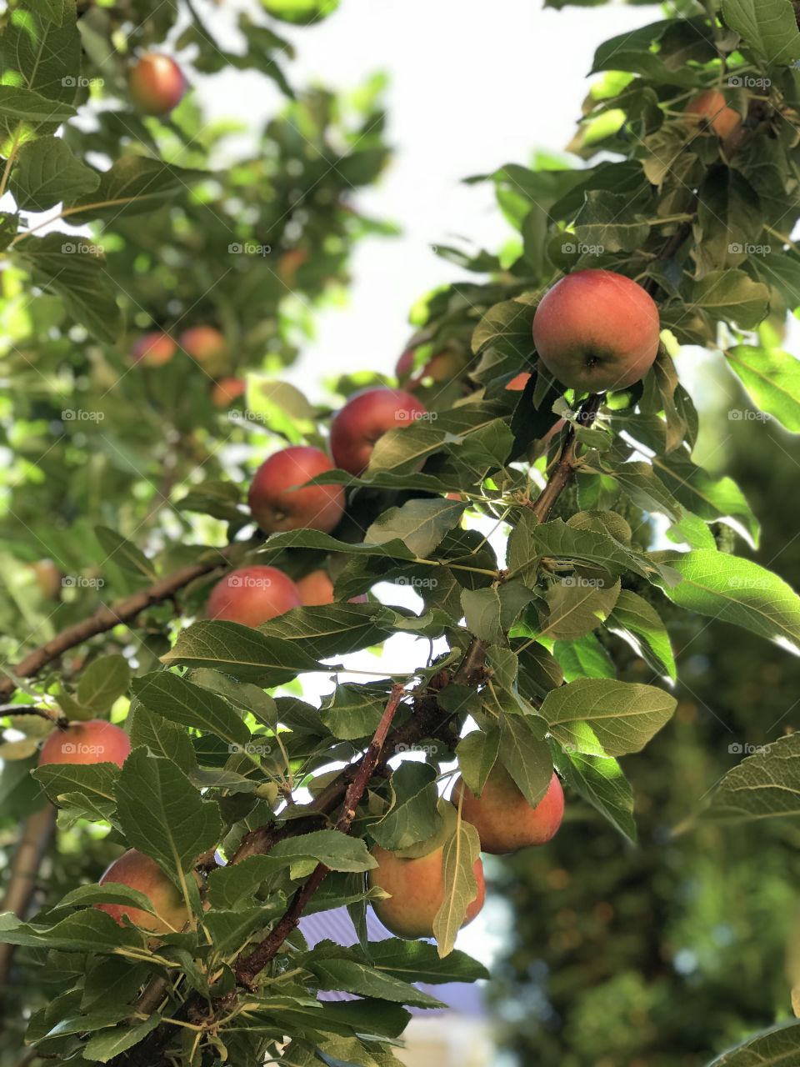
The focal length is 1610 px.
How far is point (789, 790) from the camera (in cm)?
77.1
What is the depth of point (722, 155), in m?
1.096
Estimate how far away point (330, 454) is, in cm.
132.5
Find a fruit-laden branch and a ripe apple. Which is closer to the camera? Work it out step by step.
Fruit-laden branch: pixel (320, 871), depth ≈ 82.2 cm
Ripe apple: pixel (597, 331), depth ≈ 96.5 cm
Depths: 82.2 < 96.5
Answer: fruit-laden branch
